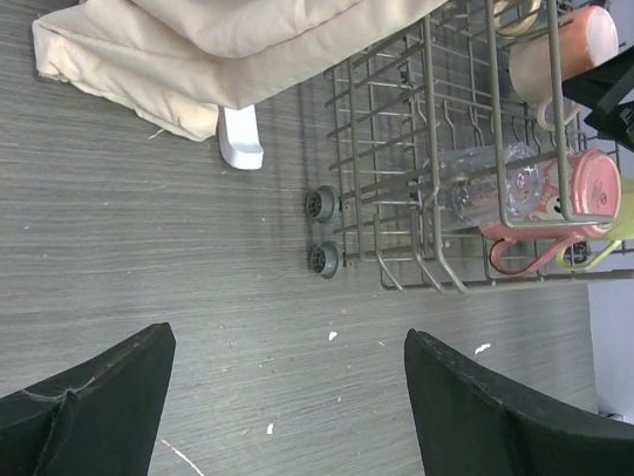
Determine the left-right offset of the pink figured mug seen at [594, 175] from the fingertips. Right 11.4 inches.
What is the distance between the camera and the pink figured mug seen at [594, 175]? 17.1 inches.
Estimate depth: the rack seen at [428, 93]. 12.7 inches.
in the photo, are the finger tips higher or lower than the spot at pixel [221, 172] Lower.
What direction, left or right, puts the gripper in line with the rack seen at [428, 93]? Right.
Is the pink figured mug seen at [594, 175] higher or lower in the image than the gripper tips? Higher.
